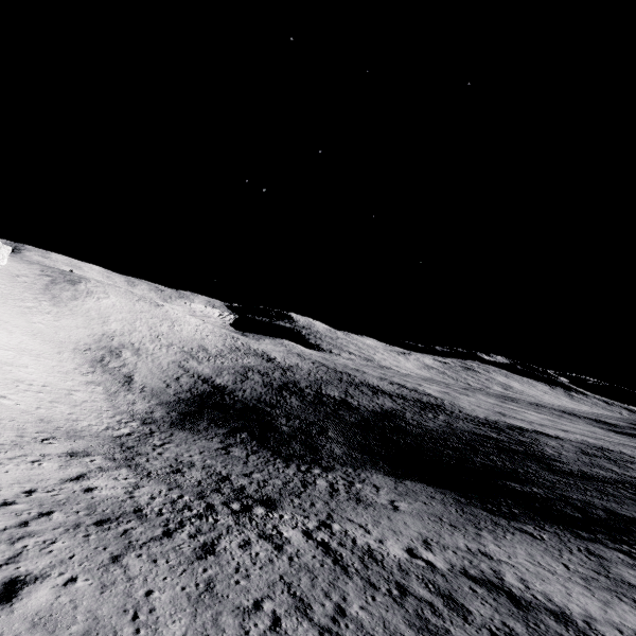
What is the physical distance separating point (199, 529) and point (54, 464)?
11.8m

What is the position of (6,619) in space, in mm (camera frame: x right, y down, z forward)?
(-7053, 6855, 7449)

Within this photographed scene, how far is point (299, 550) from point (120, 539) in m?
7.25

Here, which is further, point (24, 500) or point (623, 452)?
point (623, 452)

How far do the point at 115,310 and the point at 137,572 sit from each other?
3040 inches

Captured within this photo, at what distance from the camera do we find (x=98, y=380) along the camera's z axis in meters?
50.4

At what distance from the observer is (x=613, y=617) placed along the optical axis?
1284 cm

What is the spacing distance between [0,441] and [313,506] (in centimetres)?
2078

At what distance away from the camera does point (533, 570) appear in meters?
16.1

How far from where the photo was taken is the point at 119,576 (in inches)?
399

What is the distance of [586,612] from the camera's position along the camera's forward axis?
13.0m

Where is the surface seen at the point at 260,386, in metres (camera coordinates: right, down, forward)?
(-11.42, 13.66, 66.10)

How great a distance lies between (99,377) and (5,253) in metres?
31.7

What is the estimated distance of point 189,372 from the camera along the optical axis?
64.3 metres

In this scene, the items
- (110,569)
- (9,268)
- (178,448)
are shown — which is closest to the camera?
(110,569)

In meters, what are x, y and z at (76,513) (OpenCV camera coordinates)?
(-10.29, 8.38, 14.14)

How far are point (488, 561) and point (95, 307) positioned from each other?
79.8 metres

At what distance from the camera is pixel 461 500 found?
26916 millimetres

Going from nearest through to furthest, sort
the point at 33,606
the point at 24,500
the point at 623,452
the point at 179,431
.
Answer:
1. the point at 33,606
2. the point at 24,500
3. the point at 179,431
4. the point at 623,452

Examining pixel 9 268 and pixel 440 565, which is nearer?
pixel 440 565

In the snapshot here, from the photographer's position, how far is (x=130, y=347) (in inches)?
2561

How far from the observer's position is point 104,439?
1205 inches

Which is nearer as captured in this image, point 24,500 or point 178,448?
point 24,500
